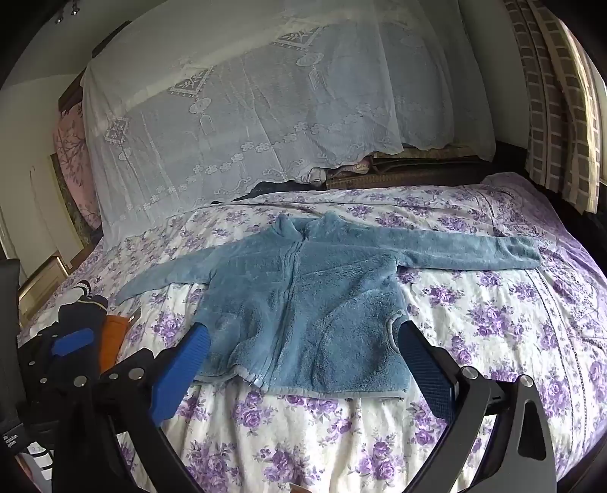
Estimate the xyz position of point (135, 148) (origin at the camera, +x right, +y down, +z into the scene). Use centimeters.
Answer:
(-76.1, -49.2, 75.7)

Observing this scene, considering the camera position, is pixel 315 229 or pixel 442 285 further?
pixel 315 229

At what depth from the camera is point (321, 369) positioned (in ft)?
0.78

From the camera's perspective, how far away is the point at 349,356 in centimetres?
25.1

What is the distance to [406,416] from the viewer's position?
186 millimetres

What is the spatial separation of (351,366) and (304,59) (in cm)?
89.0

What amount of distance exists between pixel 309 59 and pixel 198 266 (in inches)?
29.82

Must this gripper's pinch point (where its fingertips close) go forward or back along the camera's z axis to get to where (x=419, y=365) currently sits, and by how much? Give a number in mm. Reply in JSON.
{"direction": "back", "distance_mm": 40}

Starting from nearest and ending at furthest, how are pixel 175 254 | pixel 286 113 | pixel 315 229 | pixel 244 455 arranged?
pixel 244 455 < pixel 315 229 < pixel 175 254 < pixel 286 113

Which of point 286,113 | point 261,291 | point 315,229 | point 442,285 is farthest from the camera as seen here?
point 286,113

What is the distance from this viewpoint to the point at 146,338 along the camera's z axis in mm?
320

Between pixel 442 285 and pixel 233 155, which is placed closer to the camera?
pixel 442 285

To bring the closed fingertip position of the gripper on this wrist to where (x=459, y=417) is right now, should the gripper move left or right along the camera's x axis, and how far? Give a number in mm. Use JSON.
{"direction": "right", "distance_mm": 44}

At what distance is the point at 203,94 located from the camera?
0.68m

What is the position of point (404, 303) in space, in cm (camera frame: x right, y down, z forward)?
(13.5, 6.2, 29.6)

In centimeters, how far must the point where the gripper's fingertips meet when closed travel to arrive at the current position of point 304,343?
16.5

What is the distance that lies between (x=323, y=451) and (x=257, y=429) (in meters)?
0.07

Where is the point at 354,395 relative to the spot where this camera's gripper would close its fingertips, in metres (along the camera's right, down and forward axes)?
(0.050, 0.105, 0.080)

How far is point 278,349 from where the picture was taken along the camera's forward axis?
26.6 centimetres

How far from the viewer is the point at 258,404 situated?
8.54 inches

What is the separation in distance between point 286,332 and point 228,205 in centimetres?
64.6

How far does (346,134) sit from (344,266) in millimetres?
553

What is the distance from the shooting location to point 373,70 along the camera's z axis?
0.56 meters

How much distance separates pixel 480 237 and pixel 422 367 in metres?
0.44

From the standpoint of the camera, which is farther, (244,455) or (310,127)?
(310,127)

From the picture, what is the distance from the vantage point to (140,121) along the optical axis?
27.35 inches

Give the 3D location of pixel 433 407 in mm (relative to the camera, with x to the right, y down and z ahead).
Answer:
(52, 61, 70)
